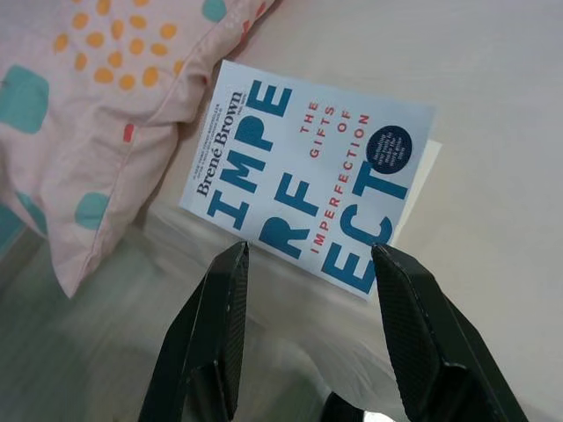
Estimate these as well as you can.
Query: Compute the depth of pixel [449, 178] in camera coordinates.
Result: 28.3 cm
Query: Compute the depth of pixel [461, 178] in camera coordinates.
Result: 28.1 cm
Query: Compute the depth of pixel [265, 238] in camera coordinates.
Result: 30.3 cm
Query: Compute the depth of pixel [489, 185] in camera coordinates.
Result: 27.4 cm
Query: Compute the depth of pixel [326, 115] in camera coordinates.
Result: 28.9 cm
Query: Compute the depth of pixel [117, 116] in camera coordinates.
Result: 30.1 cm
